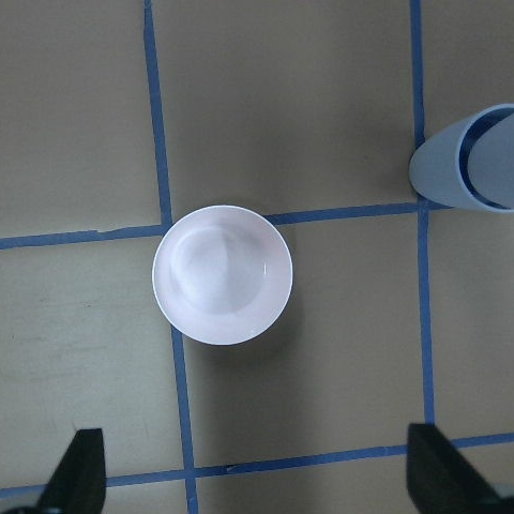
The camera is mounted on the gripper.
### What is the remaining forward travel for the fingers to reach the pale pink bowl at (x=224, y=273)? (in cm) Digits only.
30.6

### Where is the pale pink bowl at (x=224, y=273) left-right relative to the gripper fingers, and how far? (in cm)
left: 0.5

